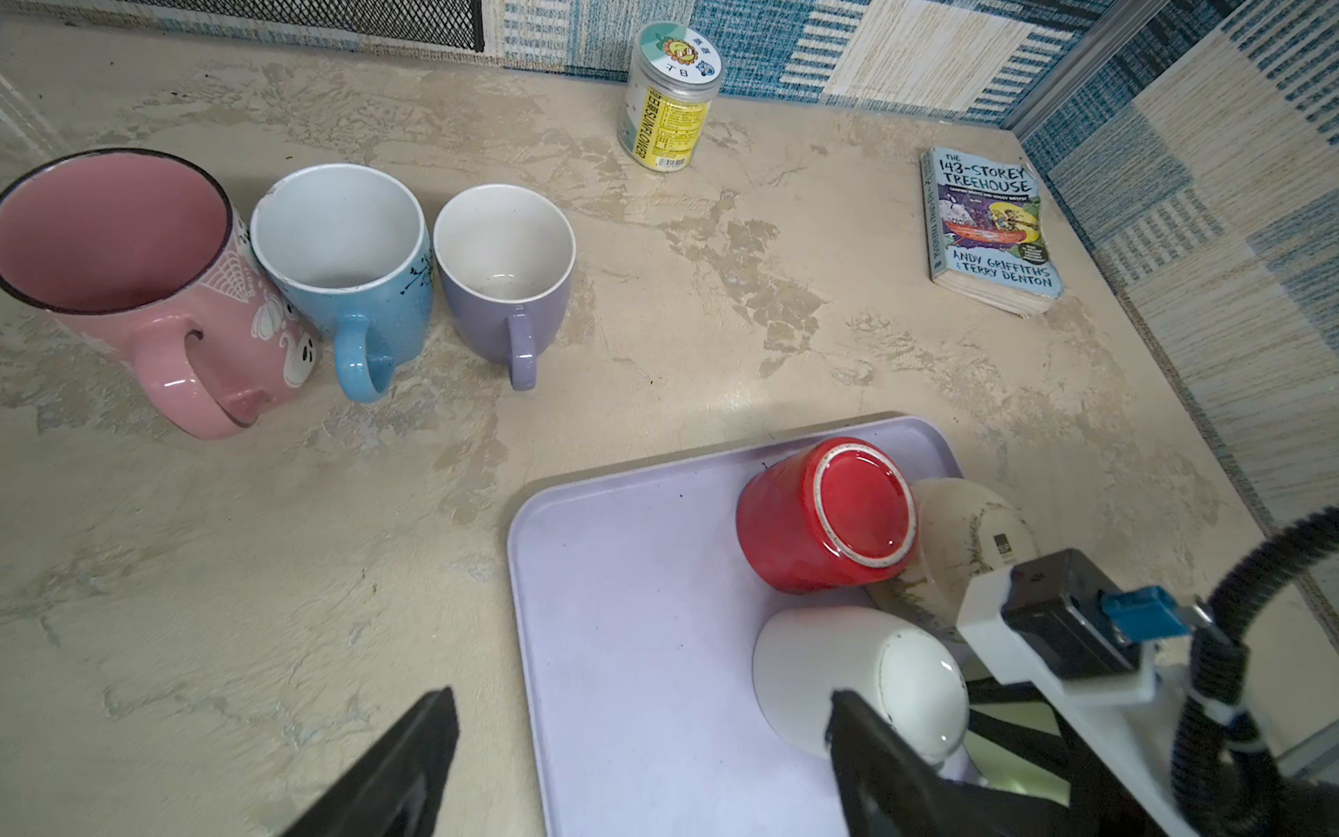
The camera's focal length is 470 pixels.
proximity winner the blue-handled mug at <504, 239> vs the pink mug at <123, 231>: pink mug
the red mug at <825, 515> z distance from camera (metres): 0.272
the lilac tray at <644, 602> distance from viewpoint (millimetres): 311
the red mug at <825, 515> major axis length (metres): 0.114
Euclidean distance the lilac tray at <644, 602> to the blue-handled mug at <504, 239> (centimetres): 26.0
